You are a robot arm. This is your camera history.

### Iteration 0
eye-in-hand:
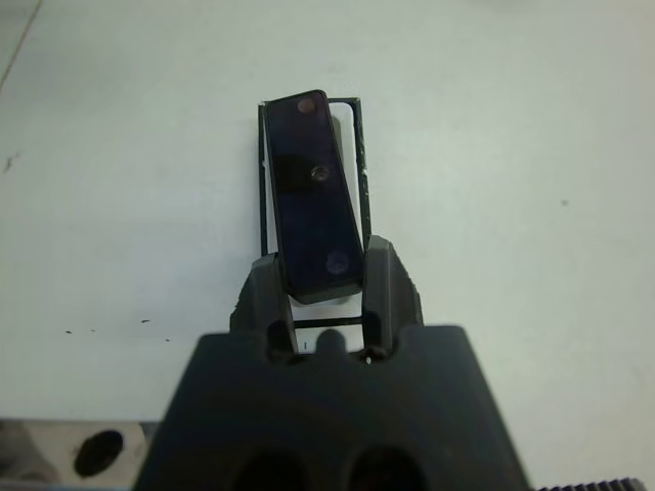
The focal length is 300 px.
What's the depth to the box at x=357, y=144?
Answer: 0.140 m.
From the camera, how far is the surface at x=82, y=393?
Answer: 0.136 m.

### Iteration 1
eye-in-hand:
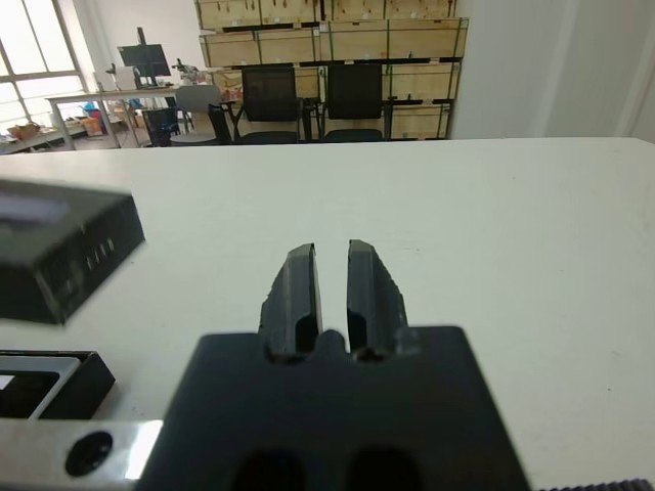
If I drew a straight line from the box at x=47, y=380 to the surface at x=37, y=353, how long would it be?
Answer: 0.020 m.
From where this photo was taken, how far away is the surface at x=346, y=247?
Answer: 0.247 m.
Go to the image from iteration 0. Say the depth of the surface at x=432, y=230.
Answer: 0.157 m.
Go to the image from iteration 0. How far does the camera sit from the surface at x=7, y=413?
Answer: 0.132 m.
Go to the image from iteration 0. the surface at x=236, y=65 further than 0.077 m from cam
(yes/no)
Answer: Yes.
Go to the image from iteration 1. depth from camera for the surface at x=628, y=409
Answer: 0.123 m.
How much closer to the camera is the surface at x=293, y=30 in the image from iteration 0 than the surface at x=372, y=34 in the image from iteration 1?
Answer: 2.006 m.
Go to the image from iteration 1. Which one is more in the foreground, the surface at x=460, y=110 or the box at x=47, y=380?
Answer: The box at x=47, y=380.
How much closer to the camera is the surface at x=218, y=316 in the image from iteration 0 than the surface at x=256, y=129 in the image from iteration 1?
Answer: 2.308 m.
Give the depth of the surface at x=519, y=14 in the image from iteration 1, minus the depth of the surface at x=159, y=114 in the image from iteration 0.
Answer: 1.832 m.
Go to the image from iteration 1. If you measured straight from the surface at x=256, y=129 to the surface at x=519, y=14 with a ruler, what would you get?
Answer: 2.013 m.
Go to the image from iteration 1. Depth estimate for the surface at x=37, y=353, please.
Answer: 0.132 m.
